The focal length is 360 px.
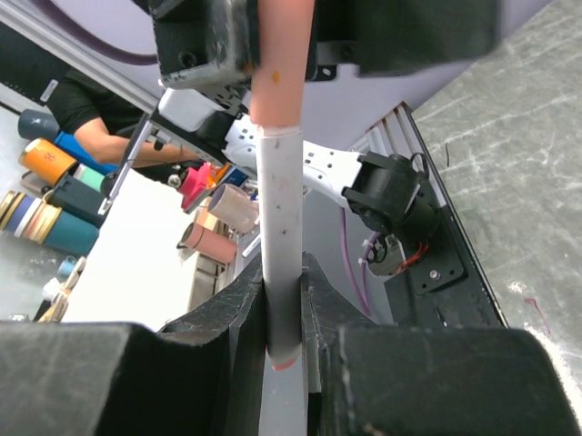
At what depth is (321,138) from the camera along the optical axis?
29.62 inches

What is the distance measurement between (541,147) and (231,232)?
76.6 cm

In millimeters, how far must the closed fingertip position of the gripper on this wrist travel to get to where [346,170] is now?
305

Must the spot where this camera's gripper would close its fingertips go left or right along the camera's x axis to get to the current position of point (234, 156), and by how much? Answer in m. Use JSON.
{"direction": "left", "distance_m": 0.083}

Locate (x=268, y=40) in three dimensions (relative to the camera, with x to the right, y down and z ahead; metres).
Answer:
(-0.006, -0.037, 0.074)

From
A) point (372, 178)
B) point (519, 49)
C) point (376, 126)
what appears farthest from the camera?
point (376, 126)

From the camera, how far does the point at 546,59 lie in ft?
1.622

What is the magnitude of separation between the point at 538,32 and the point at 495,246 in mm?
350

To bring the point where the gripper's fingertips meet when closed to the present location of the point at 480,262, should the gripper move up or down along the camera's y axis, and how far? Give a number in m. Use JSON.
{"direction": "down", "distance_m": 0.038}

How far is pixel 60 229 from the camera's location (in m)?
2.169

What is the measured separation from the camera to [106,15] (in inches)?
23.08

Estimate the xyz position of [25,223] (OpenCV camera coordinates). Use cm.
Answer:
(-155.0, 4.5, 201.4)

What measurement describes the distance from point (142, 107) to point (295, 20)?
65.5 centimetres

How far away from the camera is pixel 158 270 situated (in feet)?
7.843

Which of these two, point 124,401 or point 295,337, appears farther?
point 295,337

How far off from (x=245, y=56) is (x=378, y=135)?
2.188 feet

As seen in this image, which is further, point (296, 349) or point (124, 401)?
point (296, 349)

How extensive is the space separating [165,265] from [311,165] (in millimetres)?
2215

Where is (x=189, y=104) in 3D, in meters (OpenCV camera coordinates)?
(-0.124, -0.128, 0.408)

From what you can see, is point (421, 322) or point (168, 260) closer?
point (421, 322)

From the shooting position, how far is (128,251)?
2.367m

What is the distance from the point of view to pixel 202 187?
1.329m

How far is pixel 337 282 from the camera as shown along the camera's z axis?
59.7 cm

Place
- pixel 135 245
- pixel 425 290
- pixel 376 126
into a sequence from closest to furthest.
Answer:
pixel 425 290 → pixel 376 126 → pixel 135 245

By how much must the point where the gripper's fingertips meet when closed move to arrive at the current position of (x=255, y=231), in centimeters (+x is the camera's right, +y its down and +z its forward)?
(-10.0, 2.0, 75.3)

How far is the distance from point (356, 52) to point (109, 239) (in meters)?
2.563

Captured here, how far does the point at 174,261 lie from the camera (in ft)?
8.098
